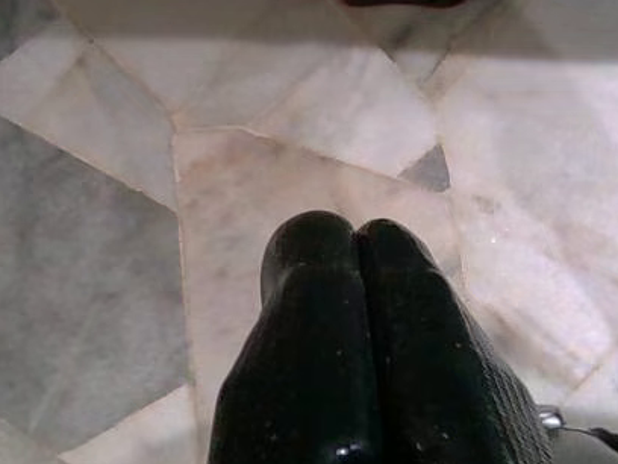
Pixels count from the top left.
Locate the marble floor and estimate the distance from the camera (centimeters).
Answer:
[11, 270], 77.1 cm
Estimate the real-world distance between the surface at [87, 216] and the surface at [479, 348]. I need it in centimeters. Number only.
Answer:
75.2
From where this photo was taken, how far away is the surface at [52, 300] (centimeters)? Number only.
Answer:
76.1
